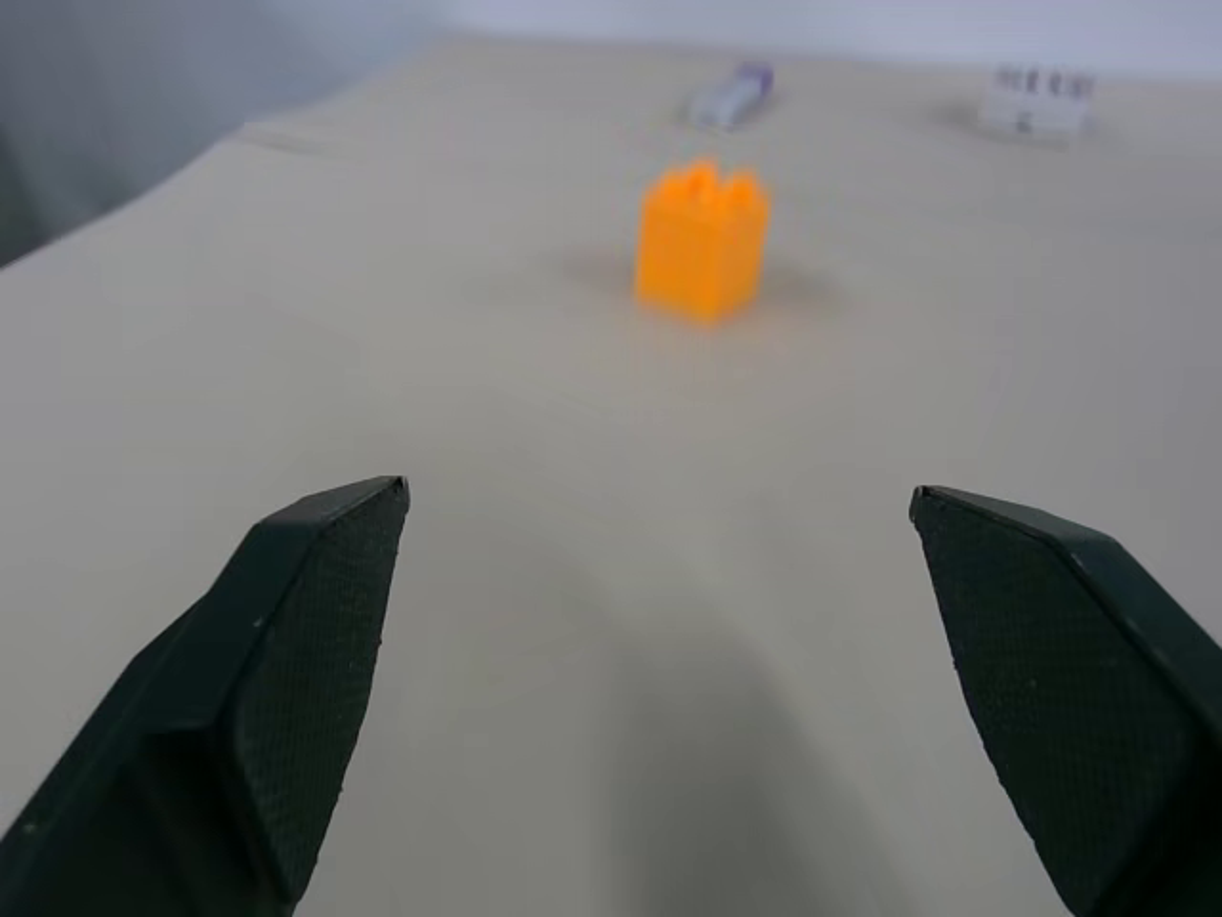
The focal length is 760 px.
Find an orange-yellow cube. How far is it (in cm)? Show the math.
Pixel: (705, 237)
Endpoints: (640, 231), (762, 251)
Apparent span = sqrt((762 - 640)^2 + (251 - 231)^2) = 124 px
Actual span: about 4.1 cm
Depth = focal length * actual span / apparent span = 760 * 4.1 / 124 = 25.1 cm
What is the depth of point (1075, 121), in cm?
44.5
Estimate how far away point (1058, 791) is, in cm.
7.1
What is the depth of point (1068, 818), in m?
0.07
